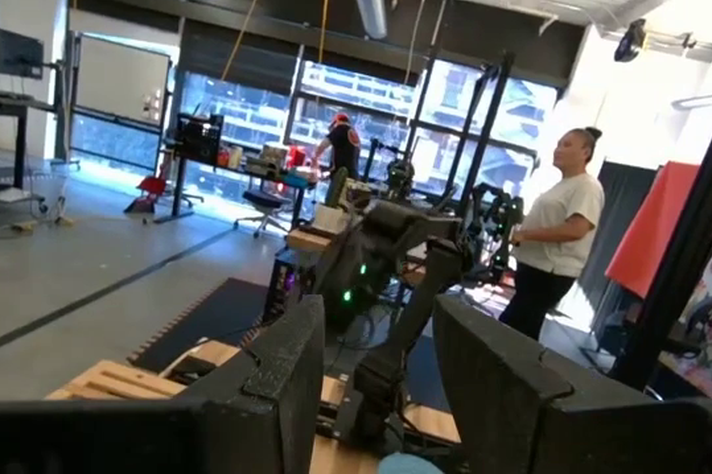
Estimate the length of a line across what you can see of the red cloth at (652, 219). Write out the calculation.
Physical span: about 105.9 cm
Edges: (625, 286), (676, 163)
Span in the image = sqrt((676 - 625)^2 + (286 - 163)^2) = 133 px
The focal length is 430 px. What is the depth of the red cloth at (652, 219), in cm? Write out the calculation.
Distance = focal length * physical span / span in the image = 430 * 105.9 / 133 = 342.4 cm
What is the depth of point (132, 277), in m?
3.099
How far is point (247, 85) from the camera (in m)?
4.867
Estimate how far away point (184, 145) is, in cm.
471.6
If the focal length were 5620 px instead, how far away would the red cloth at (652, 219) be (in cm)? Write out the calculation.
Distance = focal length * physical span / span in the image = 5620 * 105.9 / 133 = 4474.9 cm
